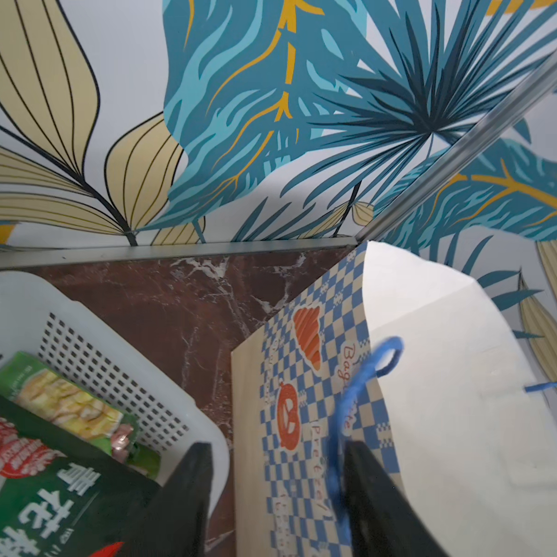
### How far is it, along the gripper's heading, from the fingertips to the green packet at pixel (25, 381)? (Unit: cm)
16.4

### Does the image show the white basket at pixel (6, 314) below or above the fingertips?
above

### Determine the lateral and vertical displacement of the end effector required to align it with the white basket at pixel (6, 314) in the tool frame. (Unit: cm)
left by 24.4, down by 6.7

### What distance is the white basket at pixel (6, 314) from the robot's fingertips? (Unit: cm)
30.8

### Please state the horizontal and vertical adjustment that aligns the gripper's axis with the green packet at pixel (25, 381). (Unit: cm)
left by 24.4, down by 13.3

